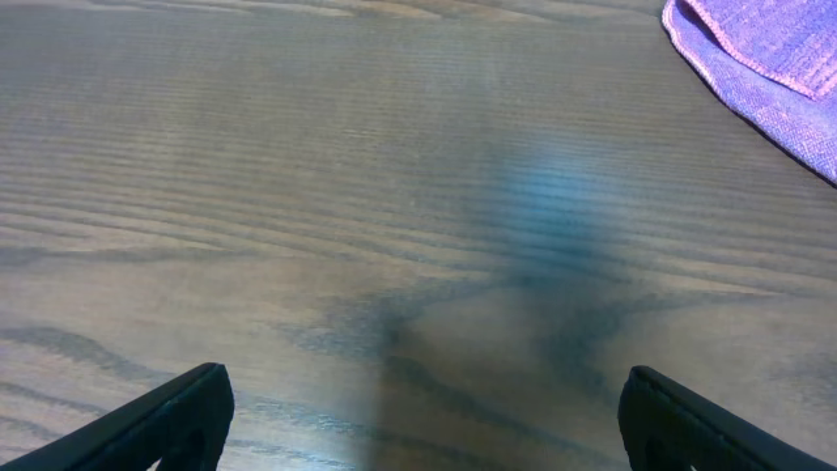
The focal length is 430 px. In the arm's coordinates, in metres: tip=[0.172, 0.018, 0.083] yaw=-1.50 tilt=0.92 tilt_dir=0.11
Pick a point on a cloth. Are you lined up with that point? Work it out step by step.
Cloth: at (756, 45)
Where the gripper would land if lowered vertically: (429, 414)
Gap right in the picture ≈ 0.192 m
Gap up in the picture ≈ 0.199 m
Picture right, in the arm's axes = (cos(yaw), sin(yaw)) = (cos(-1.50), sin(-1.50)) = (0.071, -0.997)
Picture up, in the arm's axes = (-sin(yaw), cos(yaw)) = (0.997, 0.071)
Move = gap right × picture right + gap up × picture up = 0.192 × (0.071, -0.997) + 0.199 × (0.997, 0.071) = (0.212, -0.177) m
New position = tip + move = (0.172, 0.018) + (0.212, -0.177) = (0.384, -0.159) m
Length of the move = √(0.212² + (-0.177)²) = 0.276 m
Lined up (within 0.02 m)? 0.276 ≥ 0.02, so no
